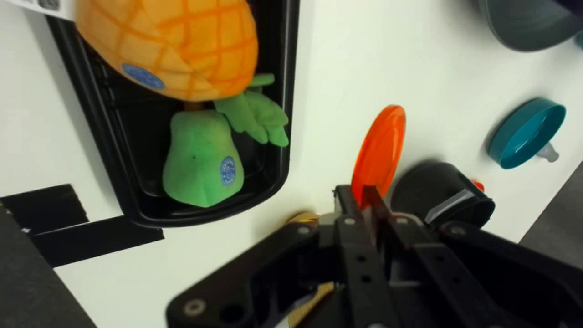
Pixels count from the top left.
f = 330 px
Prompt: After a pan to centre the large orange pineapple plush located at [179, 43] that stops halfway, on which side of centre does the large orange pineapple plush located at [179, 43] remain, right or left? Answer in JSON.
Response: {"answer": "left"}

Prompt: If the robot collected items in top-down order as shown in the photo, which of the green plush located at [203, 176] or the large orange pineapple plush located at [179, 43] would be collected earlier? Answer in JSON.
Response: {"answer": "the large orange pineapple plush"}

